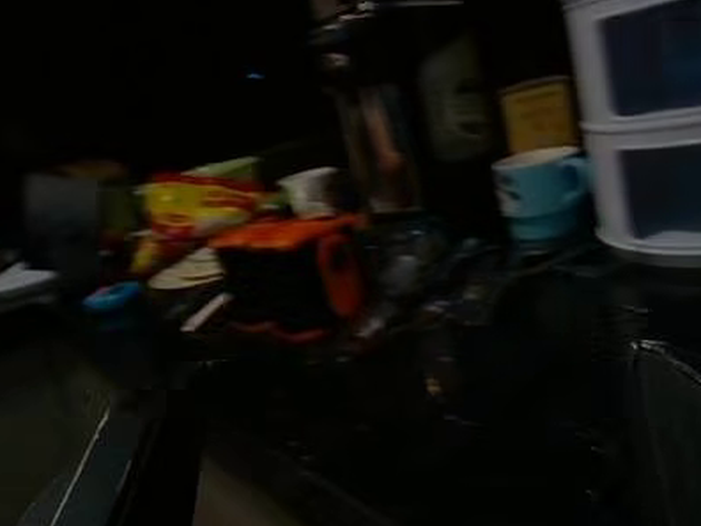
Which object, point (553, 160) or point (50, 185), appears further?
point (50, 185)

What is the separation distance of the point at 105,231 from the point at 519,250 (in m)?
0.677

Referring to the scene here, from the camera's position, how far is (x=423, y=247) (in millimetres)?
733

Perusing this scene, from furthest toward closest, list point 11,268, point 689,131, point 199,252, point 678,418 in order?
point 11,268 → point 199,252 → point 689,131 → point 678,418

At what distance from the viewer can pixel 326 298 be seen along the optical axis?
1.975ft

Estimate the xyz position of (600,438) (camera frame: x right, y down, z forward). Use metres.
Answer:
(0.123, 0.086, 0.348)

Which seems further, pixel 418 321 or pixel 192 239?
pixel 192 239

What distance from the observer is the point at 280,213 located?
1.126 m

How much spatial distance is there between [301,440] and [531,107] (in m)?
0.497

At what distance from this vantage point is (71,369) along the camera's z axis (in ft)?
3.537

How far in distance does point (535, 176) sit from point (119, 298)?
0.524 meters

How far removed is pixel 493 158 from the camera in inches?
32.33

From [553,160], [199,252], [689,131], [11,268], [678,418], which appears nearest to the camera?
[678,418]

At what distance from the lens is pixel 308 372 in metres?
0.541

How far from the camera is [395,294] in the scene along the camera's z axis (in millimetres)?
636

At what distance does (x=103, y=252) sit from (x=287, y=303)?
1.935 ft

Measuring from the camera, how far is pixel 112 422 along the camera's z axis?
84 mm

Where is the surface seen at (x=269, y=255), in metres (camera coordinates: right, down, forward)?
(-0.066, -0.007, 0.595)

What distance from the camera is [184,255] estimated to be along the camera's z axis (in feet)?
3.515

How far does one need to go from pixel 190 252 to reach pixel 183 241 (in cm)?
2.5

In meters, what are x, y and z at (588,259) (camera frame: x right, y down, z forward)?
(0.212, -0.004, 0.633)

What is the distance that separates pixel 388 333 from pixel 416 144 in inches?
11.69

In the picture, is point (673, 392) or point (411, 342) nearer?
point (673, 392)
